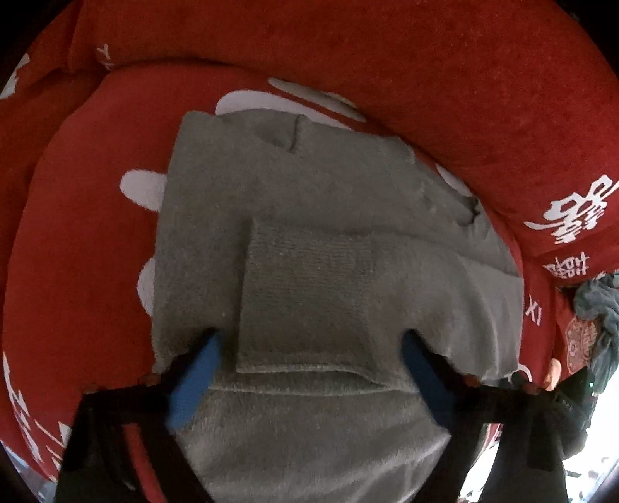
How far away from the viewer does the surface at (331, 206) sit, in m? Depth: 0.158 metres.
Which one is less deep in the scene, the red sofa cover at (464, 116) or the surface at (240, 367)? The nearer one is the surface at (240, 367).
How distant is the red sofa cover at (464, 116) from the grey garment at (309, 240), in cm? About 16.8 centimetres apart.
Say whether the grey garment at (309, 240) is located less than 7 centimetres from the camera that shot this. nope
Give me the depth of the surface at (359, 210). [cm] 16.8 centimetres from the camera.
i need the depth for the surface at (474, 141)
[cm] Depth: 16.1 centimetres.
